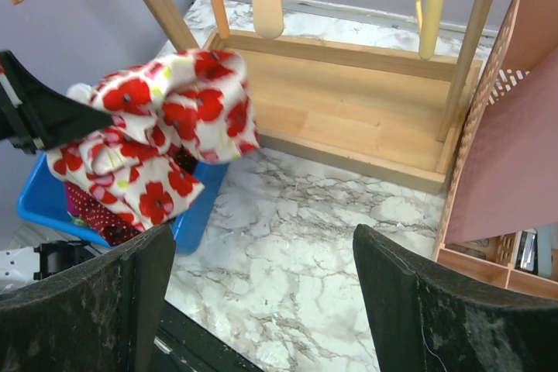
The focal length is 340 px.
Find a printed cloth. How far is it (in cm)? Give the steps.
Location: (177, 102)
Edges: (54, 175), (253, 111)
Size in the image = sqrt((253 - 54)^2 + (175 - 111)^2) = 209 px
True size ≈ 26.7 cm
Depth = focal length * true size / size in the image = 340 * 26.7 / 209 = 43.4 cm
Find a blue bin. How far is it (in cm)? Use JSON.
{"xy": [43, 201], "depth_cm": 68.9}
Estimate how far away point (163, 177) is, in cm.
45.8
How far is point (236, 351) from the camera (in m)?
0.56
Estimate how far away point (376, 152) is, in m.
0.61
